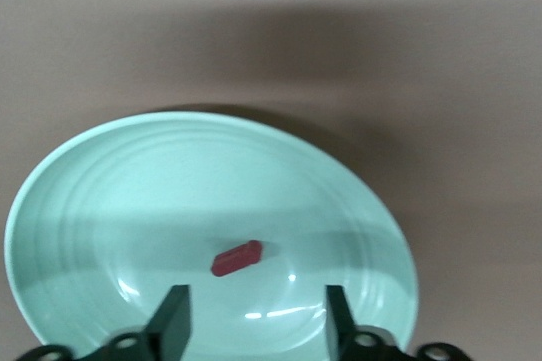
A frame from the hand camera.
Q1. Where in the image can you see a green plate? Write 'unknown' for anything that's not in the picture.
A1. [77, 202]

